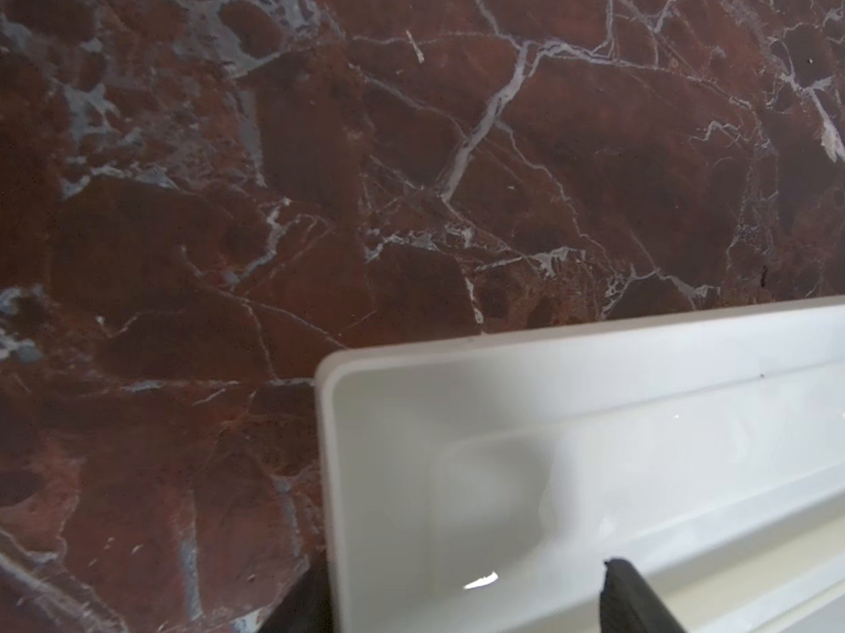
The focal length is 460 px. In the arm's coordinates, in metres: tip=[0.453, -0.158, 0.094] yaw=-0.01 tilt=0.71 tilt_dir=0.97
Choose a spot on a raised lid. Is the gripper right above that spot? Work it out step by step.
Raised lid: pixel (705, 427)
Where the gripper would land: (462, 577)
Error right in the picture ≈ 0.068 m
Error up in the picture ≈ 0.027 m
Picture right, in the arm's axes = (cos(yaw), sin(yaw)) = (cos(-0.01), sin(-0.01)) = (1.000, -0.010)
Picture up, in the arm's axes = (-sin(yaw), cos(yaw)) = (0.010, 1.000)
Move = error right × picture right + error up × picture up = 0.068 × (1.000, -0.010) + 0.027 × (0.010, 1.000) = (0.068, 0.026) m
Goal = tip + move = (0.453, -0.158) + (0.068, 0.026) = (0.521, -0.132) m
Distance to move = √(0.068² + 0.026²) = 0.073 m
Lined up (within 0.02 m)? 0.073 ≥ 0.02, so no
